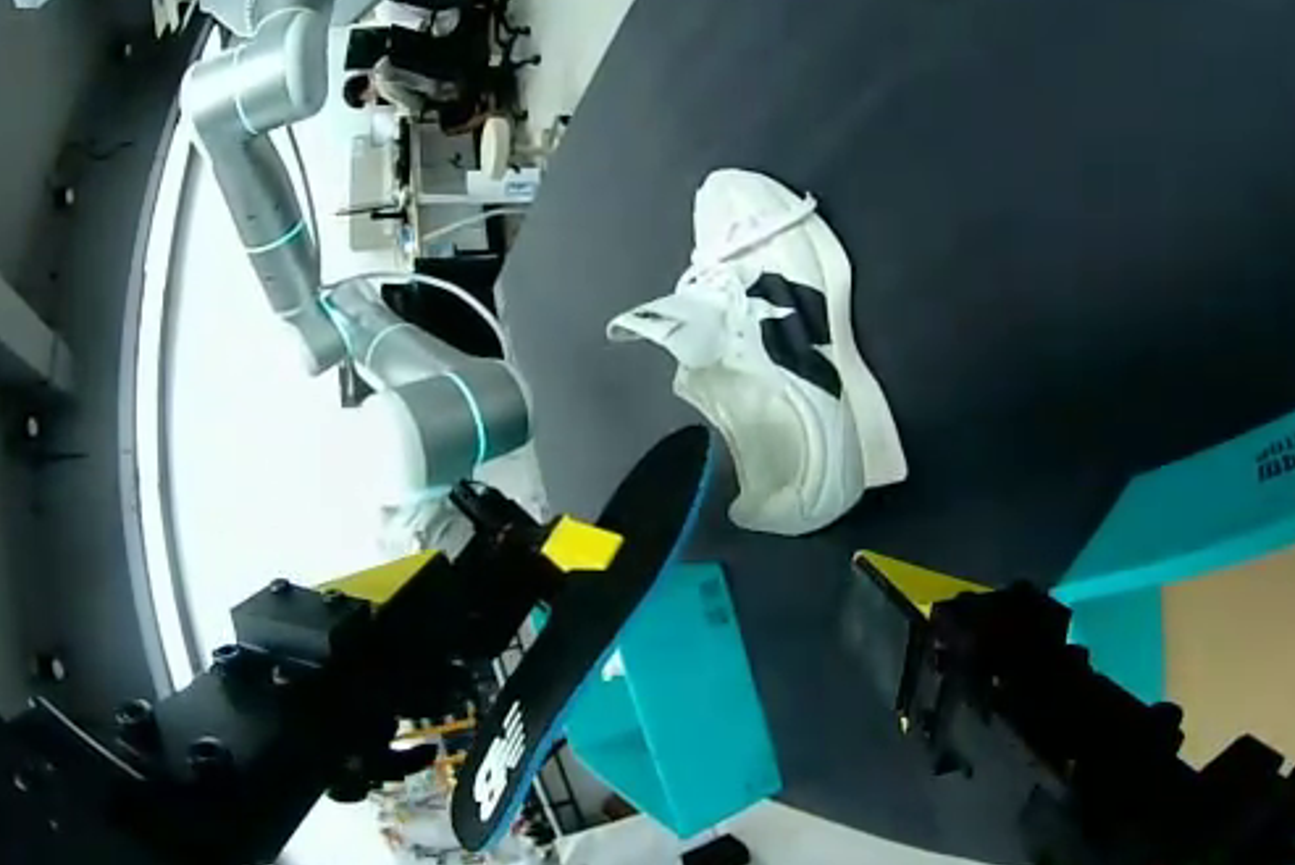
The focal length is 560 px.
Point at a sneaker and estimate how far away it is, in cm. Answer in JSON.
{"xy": [776, 369], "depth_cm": 34.4}
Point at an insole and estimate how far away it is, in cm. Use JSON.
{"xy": [521, 719], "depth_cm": 20.6}
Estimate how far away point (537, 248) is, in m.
0.98
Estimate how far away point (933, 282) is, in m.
0.32
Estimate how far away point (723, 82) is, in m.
0.48
